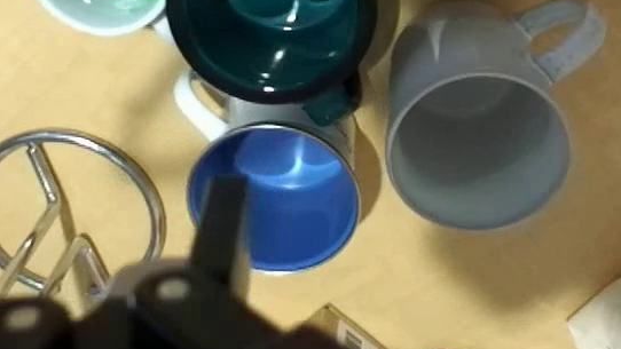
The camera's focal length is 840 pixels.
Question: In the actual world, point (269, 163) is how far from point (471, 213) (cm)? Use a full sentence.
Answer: distance from point (269, 163) to point (471, 213) is roughly 15.5 cm

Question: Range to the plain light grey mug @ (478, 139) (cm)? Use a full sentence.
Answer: Measured from the camera, the plain light grey mug @ (478, 139) is 48.7 cm away.

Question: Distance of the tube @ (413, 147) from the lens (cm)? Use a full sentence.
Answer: I don't see a tube.

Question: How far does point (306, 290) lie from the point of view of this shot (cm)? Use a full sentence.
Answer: In this image, the depth of point (306, 290) is roughly 60.8 cm.

